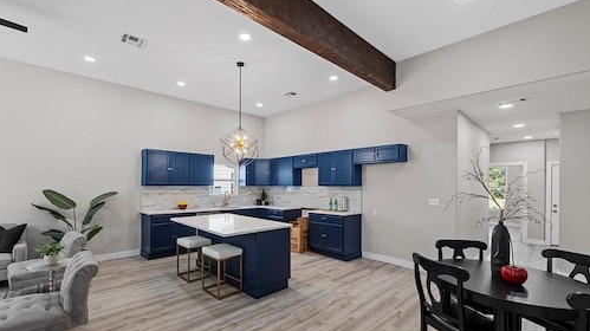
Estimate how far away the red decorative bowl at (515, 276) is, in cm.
206.1
